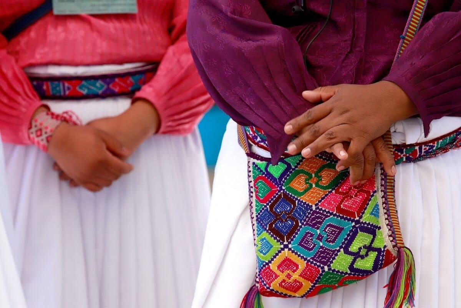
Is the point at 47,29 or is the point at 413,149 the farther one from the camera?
It would be the point at 47,29.
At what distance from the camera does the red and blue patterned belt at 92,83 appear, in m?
I'd estimate 1.76 m.
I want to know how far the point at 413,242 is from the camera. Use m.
Roughly 1.34 m from the viewpoint.
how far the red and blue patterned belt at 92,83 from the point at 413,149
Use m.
Just about 0.67 m.
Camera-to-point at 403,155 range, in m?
1.35 m or so.
